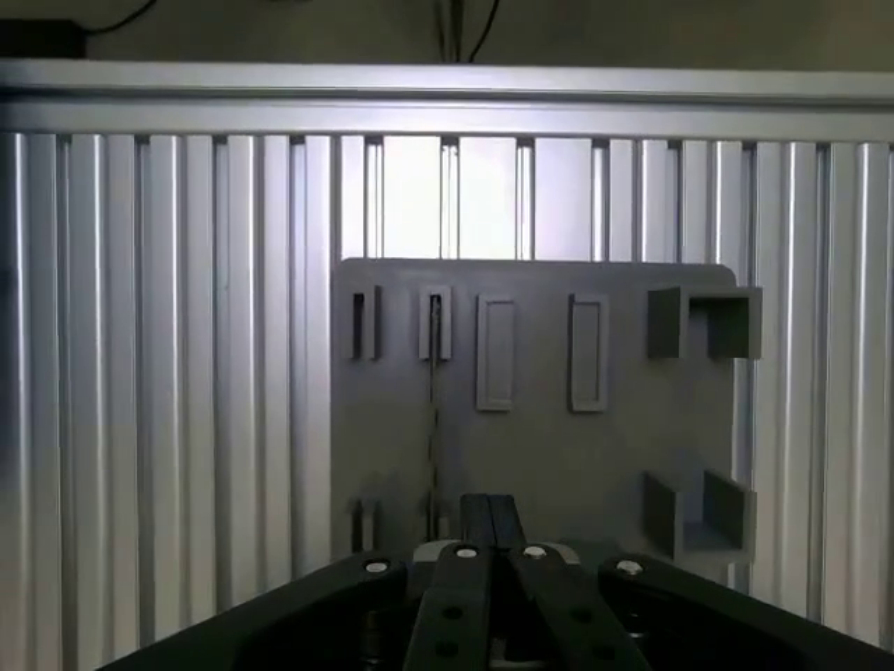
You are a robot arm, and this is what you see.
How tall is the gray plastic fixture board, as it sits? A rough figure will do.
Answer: Its top is 45 millimetres up.
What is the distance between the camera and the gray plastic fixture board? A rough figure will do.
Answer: 274 millimetres from the camera.
